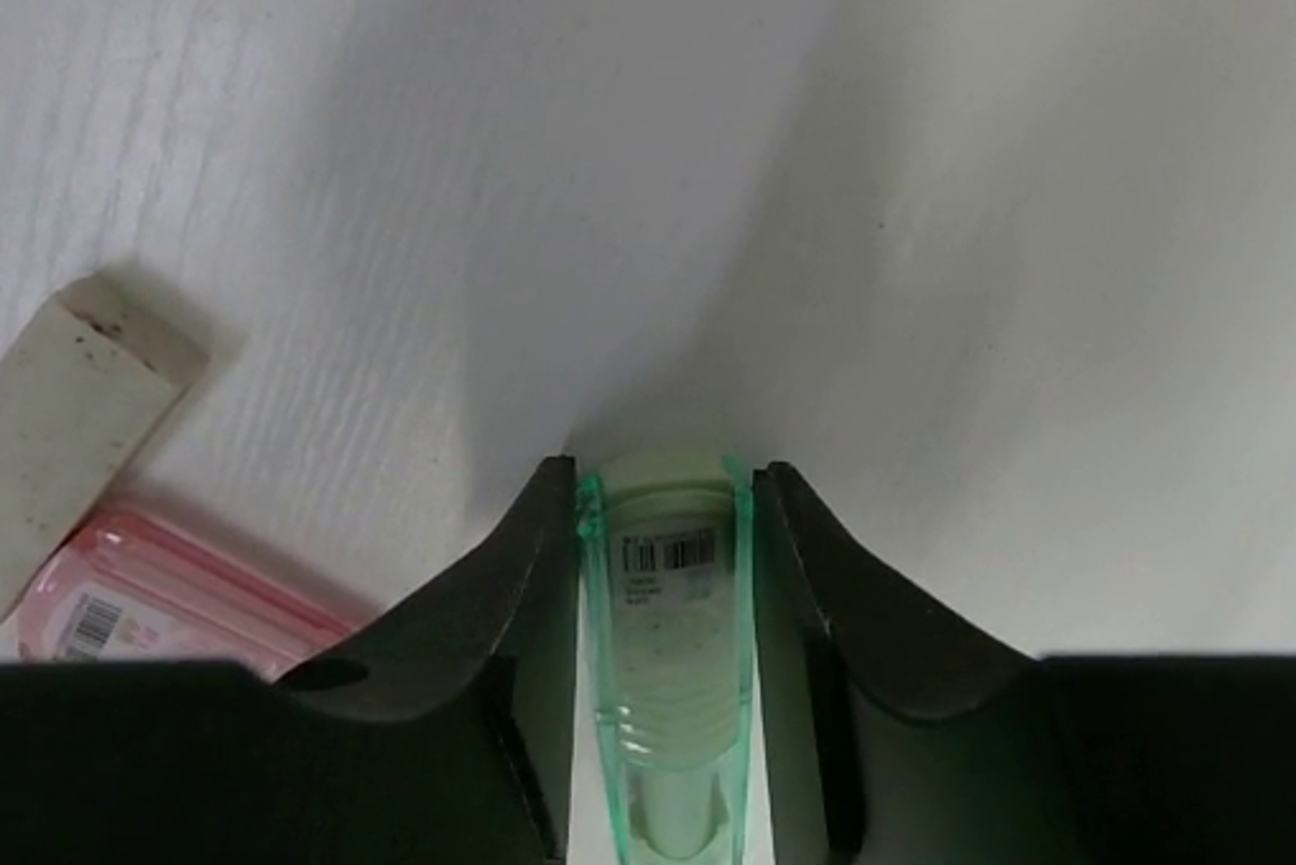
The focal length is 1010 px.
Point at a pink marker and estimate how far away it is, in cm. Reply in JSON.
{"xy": [172, 593], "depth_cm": 14.4}
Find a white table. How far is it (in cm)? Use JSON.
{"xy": [1001, 95], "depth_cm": 13.8}
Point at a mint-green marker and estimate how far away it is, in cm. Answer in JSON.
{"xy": [664, 695], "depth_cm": 14.4}
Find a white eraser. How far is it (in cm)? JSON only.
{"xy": [19, 452], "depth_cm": 13.9}
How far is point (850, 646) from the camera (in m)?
0.079
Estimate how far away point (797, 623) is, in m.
0.088
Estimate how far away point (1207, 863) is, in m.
0.030
